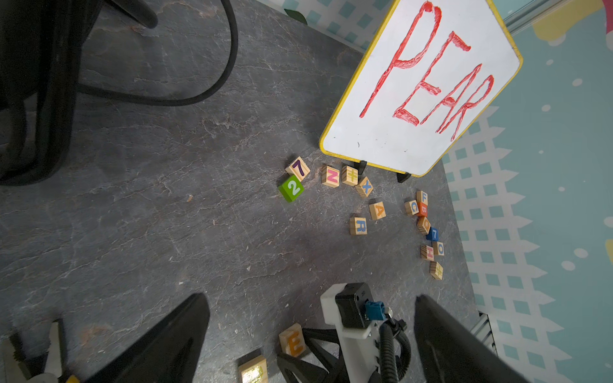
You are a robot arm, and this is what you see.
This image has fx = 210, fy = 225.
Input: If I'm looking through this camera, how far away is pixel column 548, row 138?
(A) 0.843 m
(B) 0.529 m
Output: B
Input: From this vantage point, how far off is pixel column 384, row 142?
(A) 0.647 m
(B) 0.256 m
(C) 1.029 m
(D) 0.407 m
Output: D
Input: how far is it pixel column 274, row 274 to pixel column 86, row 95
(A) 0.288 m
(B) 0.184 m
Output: A
